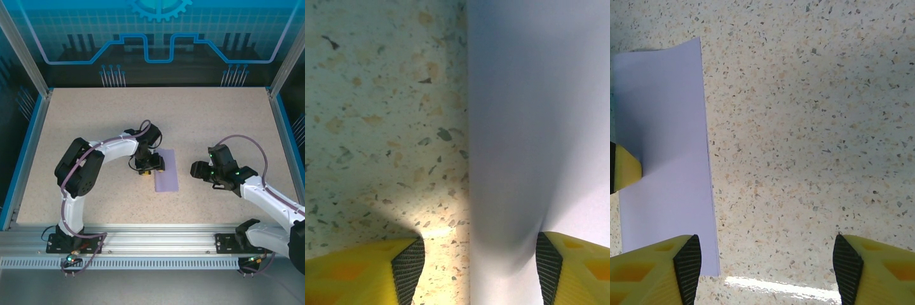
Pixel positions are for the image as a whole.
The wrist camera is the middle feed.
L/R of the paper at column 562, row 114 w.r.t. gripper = Right
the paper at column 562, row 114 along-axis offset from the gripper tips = 0.009 metres
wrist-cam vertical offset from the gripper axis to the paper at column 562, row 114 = Up by 0.048 metres
